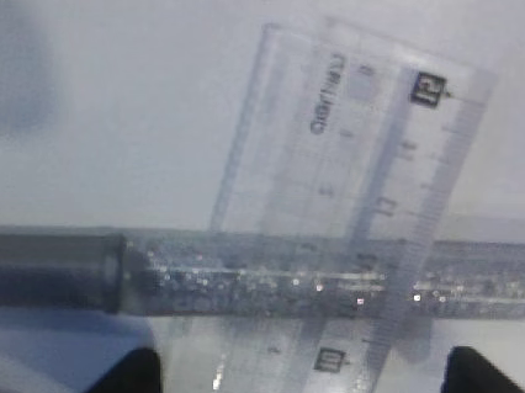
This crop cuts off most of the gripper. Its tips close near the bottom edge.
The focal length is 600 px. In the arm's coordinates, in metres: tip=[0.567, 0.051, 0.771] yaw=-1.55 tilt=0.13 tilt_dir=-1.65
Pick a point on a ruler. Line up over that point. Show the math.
Ruler: at (346, 265)
Spot straight below the gripper: (302, 390)
Error right in the image ≈ 0.008 m
Error up in the image ≈ 0.027 m
Image right, in the arm's axes = (cos(yaw), sin(yaw)) = (cos(-1.55), sin(-1.55)) = (0.021, -1.000)
Image up, in the arm's axes = (-sin(yaw), cos(yaw)) = (1.000, 0.021)
Move = error right · image right + error up · image up = 0.008 · (0.021, -1.000) + 0.027 · (1.000, 0.021) = (0.027, -0.007) m
New position = tip + move = (0.567, 0.051) + (0.027, -0.007) = (0.594, 0.044) m
Length of the move = √(0.027² + (-0.007)²) = 0.028 m
Lined up to begin with (within 0.02 m)? 0.028 ≥ 0.02, so no
